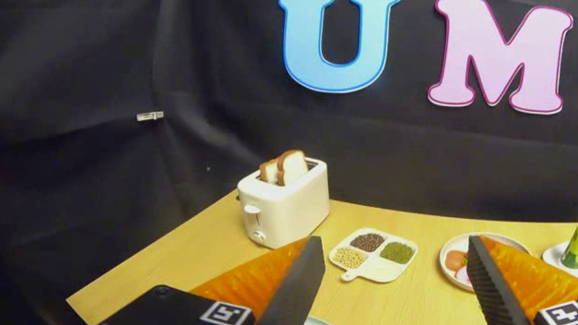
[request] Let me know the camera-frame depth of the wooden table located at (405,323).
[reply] Approx. 413 mm
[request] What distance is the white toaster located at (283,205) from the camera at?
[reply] Approx. 605 mm
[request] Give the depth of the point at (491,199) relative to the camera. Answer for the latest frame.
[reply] Approx. 698 mm
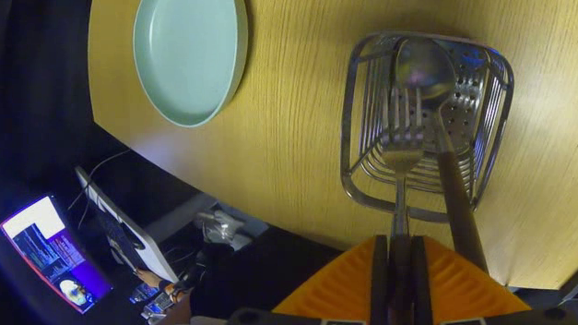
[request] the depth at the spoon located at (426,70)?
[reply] Approx. 175 mm
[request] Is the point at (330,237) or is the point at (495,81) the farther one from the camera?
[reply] The point at (330,237)
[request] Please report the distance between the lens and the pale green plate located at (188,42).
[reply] Approx. 322 mm
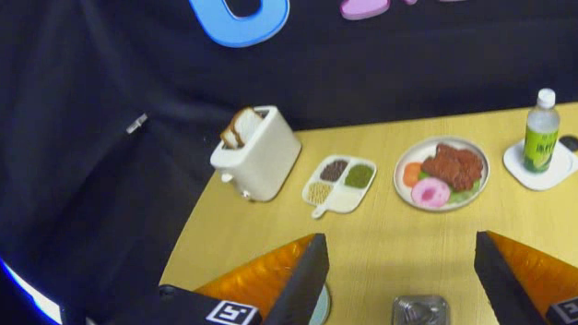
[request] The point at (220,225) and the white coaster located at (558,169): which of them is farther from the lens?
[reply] The point at (220,225)
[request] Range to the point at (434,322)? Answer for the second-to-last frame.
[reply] Approx. 72 mm
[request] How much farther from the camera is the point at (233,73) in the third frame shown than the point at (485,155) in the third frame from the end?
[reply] 248 mm
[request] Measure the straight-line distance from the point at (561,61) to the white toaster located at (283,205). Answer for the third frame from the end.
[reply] Approx. 767 mm
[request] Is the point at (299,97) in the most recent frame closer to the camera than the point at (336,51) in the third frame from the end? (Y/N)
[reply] N
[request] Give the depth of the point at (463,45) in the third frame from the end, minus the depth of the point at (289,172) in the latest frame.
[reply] -242 mm
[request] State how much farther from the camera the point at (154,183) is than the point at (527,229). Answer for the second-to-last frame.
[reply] Approx. 1033 mm
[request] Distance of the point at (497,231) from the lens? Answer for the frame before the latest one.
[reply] Approx. 225 mm
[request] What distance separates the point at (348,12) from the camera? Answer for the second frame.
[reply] Approx. 211 mm
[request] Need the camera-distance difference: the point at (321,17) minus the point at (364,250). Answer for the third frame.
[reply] Approx. 109 mm
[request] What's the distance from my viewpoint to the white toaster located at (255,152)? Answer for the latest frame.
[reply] Approx. 718 mm
